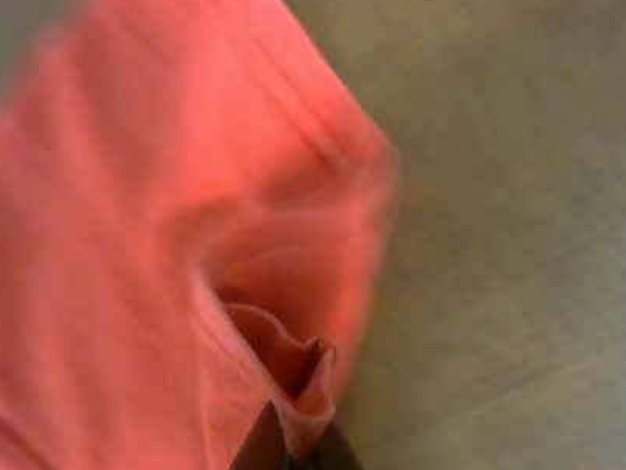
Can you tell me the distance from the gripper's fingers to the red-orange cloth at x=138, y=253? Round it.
5 cm
